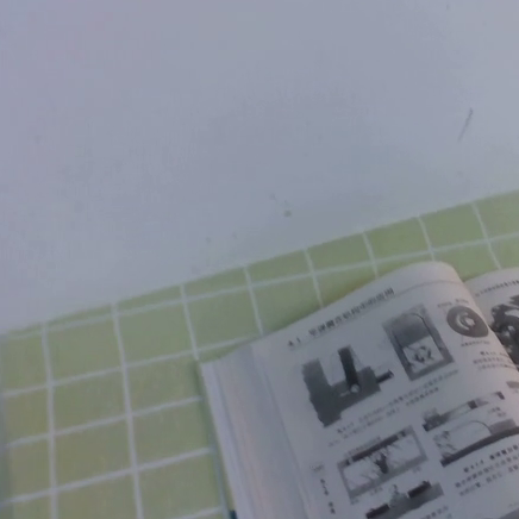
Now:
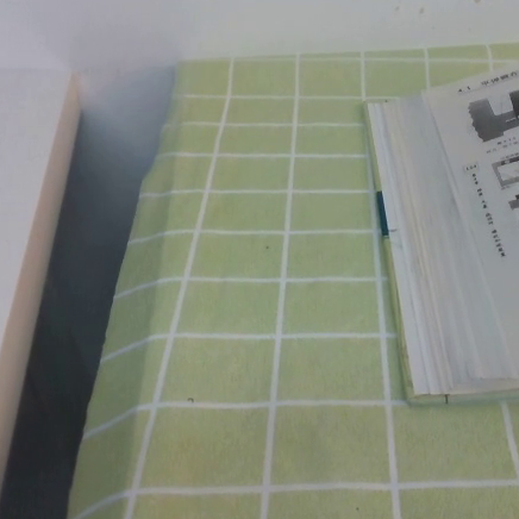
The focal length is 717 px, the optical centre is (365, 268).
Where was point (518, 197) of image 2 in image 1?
[368, 516]
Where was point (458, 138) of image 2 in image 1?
[299, 419]
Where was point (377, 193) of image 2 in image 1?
[232, 513]
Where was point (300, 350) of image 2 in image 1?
out of view
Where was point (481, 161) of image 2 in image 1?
[326, 459]
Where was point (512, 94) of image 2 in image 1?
[341, 353]
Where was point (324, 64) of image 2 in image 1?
[146, 312]
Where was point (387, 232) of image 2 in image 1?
out of view
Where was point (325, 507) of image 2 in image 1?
out of view
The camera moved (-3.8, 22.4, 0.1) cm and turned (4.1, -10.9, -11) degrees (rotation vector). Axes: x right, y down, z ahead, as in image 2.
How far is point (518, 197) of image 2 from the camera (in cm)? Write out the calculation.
In image 1: (368, 516)
Lens distortion: small
Corrected for the turn = (368, 516) rotated by (-4.1, 10.9, 11) degrees = (452, 588)
Parallax in y = 588 - 197 = 391 px
Pixels from centre = 588 - 268 = 320 px
Depth = (focal length * move down - pixels from centre * move ahead) / parallax = (717 * 22.4 - 320 * 0.1) / 391 = (16060.8 - 32) / 391 = 16028.8 / 391 = 41.0 cm
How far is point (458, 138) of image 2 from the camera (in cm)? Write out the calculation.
In image 1: (299, 419)
Lens distortion: small
Corrected for the turn = (299, 419) rotated by (-4.1, 10.9, 11) degrees = (402, 470)
Parallax in y = 470 - 138 = 332 px
Pixels from centre = 470 - 268 = 202 px
Depth = (focal length * move down - pixels from centre * move ahead) / parallax = (717 * 22.4 - 202 * 0.1) / 332 = (16060.8 - 20.2) / 332 = 16040.6 / 332 = 48.3 cm
